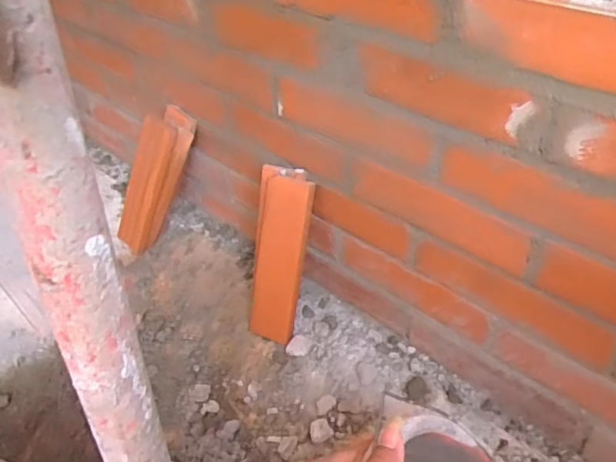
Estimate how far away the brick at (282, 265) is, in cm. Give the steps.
Edges: (290, 169), (270, 340)
True size: about 23.6 cm
Size in pixels = sqrt((290 - 270)^2 + (340 - 169)^2) = 172 px
Focal length: about 560 px
Depth = focal length * true size / size in pixels = 560 * 23.6 / 172 = 76.8 cm
